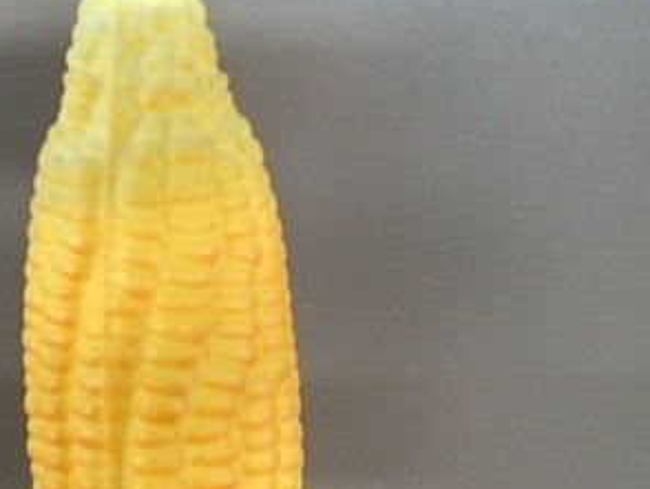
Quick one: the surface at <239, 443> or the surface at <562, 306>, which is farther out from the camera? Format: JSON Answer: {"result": "surface at <562, 306>"}
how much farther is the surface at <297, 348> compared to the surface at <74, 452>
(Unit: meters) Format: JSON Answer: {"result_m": 0.097}
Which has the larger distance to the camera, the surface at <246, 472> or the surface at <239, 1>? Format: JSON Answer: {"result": "surface at <239, 1>"}
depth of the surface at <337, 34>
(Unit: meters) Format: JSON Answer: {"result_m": 0.200}
